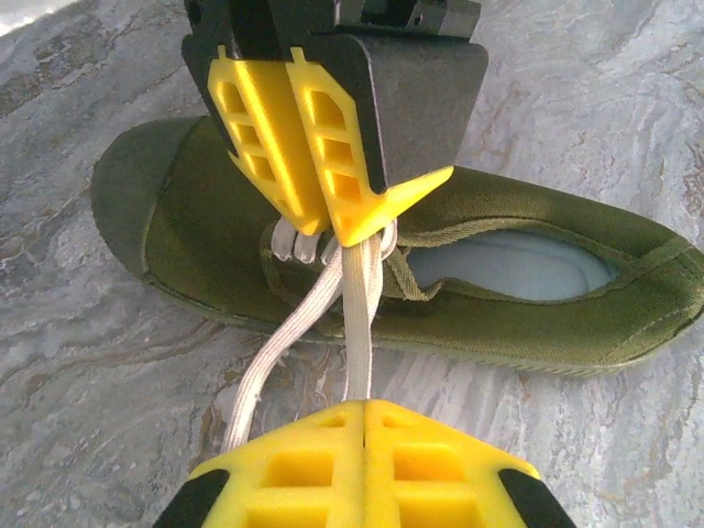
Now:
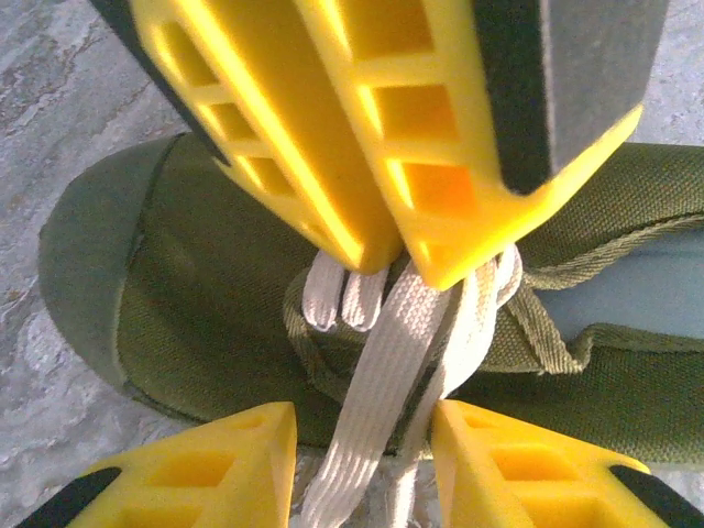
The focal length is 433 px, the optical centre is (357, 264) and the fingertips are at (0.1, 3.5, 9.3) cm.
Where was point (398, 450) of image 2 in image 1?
[319, 328]
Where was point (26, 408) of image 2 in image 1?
[53, 292]
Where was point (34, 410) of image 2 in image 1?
[58, 294]
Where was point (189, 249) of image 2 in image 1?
[198, 195]
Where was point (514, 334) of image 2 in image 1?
[389, 276]
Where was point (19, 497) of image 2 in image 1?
[42, 351]
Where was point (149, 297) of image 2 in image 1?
[170, 220]
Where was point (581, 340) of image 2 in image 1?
[433, 285]
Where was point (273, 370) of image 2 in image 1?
[247, 279]
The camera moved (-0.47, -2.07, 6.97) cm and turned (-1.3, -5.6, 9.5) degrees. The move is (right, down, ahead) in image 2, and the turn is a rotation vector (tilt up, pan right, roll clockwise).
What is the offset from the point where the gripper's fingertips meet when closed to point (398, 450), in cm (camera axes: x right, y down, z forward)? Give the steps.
Same point in image 1: (319, 328)
Lens distortion: small
With the camera's turn undone = (319, 328) rotated by (1.3, 5.6, -9.5) degrees = (371, 320)
Disparity in y = 320 − 450 = -130 px
Pixels from centre = 320 − 264 = 56 px
Depth = (focal length × move down − pixels from centre × move ahead) / disparity = (433 × (-2.07) − 56 × 6.97) / (-130) = (-896.31 − 390.32) / (-130) = -1286.63 / (-130) = 9.9 cm
Right of the camera = (x − centre x) × depth / focal length = (398 − 357) × 9.9 / 433 = 0.9 cm
Down from the camera = (y − centre y) × depth / focal length = (450 − 264) × 9.9 / 433 = 4.3 cm
Offset = (right, down, depth) − fingertips = (0.9, 4.3, 9.9) − (0.1, 3.5, 9.3) = (0.8, 0.8, 0.6) cm
Would the fingertips close on that exact spot? yes
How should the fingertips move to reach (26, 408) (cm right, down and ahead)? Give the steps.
Same point in image 1: (53, 292)
Lens distortion: small
With the camera's turn undone = (53, 292) rotated by (1.3, 5.6, -9.5) degrees = (120, 324)
Disparity in x = 120 − 26 = 94 px
Pixels from centre = 120 − 357 = -237 px
Depth = (focal length × move right − pixels from centre × move ahead) / disparity = (433 × (-0.47) − (-237) × 6.97) / 94 = (-203.51 − (-1651.89)) / 94 = 1448.38 / 94 = 15.4 cm
Right of the camera = (x − centre x) × depth / focal length = (26 − 357) × 15.4 / 433 = -11.8 cm
Down from the camera = (y − centre y) × depth / focal length = (408 − 264) × 15.4 / 433 = 5.1 cm
Offset = (right, down, depth) − fingertips = (-11.8, 5.1, 15.4) − (0.1, 3.5, 9.3) = (-11.9, 1.6, 6.1) cm
Would the fingertips close on that exact spot? no
